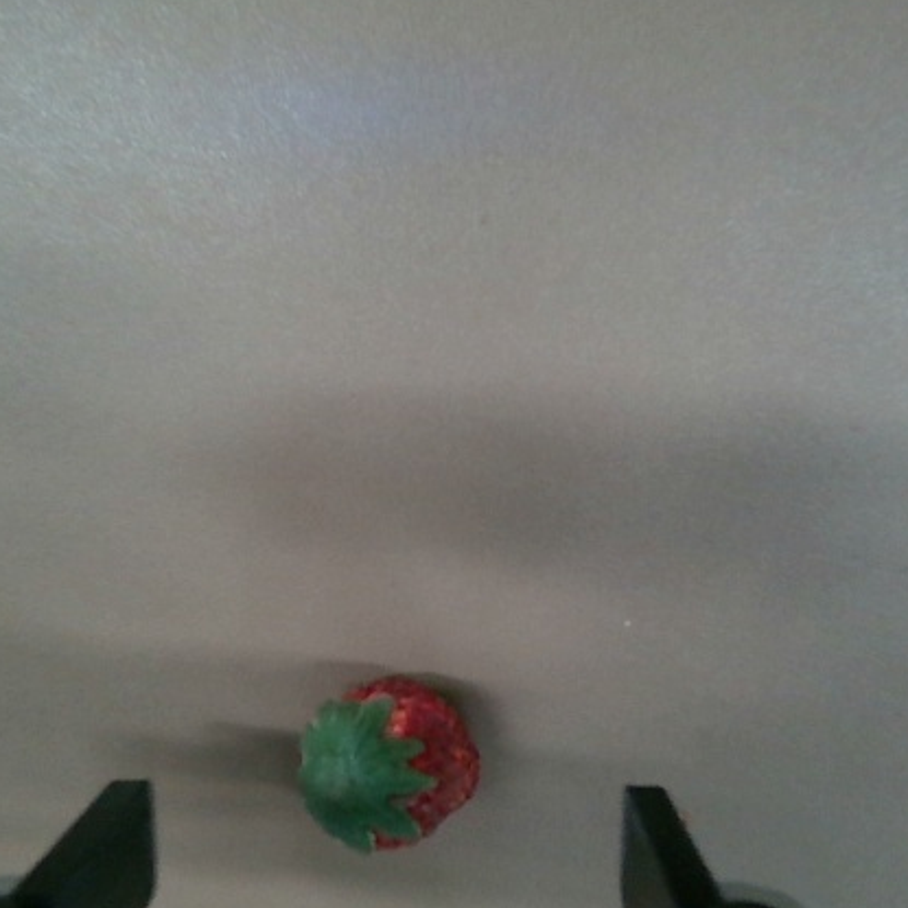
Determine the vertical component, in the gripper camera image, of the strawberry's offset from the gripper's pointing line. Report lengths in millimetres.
12 up
